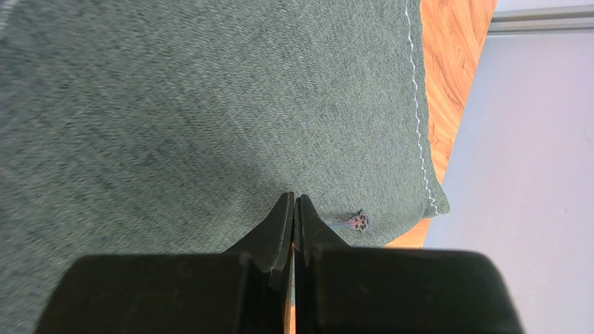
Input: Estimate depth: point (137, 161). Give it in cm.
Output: About 11.2cm.
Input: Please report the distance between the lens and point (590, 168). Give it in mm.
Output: About 451mm.
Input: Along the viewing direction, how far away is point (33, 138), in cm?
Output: About 8.8cm.
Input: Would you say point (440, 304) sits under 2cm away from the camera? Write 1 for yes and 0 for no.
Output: 0
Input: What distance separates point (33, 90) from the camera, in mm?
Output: About 85mm.
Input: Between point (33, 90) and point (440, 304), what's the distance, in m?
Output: About 0.112m.
